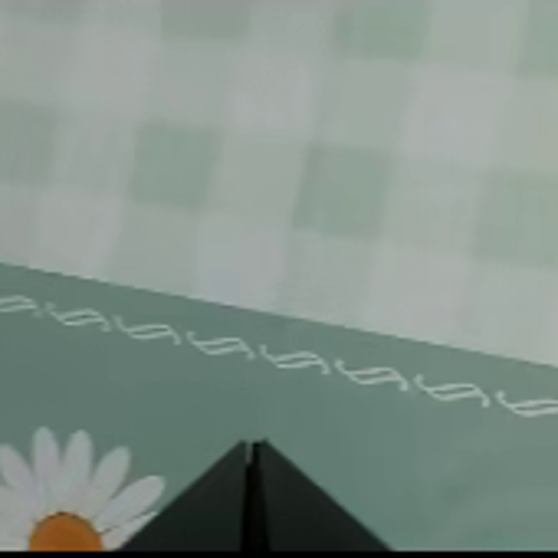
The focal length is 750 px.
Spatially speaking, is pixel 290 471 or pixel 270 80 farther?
pixel 270 80

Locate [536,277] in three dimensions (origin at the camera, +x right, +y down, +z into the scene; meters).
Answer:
(0.113, -0.001, 0.336)

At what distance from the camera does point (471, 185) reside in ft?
1.120

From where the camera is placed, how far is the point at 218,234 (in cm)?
36.1

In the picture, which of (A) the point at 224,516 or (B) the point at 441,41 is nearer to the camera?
(A) the point at 224,516

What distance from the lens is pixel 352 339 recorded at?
34.9 centimetres

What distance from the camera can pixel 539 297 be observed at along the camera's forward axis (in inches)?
13.22

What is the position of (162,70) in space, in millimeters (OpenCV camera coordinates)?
(-57, -101, 368)

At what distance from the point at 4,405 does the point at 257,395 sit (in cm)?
13.3

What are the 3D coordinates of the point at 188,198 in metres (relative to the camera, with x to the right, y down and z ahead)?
(-0.044, -0.039, 0.365)

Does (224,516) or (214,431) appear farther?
(214,431)

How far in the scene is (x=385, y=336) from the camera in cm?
34.6

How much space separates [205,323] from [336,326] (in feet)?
0.208

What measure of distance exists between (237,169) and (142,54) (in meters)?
0.075

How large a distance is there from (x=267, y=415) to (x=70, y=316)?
0.111 meters

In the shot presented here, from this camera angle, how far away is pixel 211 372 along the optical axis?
36.1 centimetres

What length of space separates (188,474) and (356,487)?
0.082 metres

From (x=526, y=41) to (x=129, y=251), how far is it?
20.4 cm

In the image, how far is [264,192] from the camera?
1.174ft

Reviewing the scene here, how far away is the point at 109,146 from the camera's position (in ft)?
1.223

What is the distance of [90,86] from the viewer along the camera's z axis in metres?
0.375
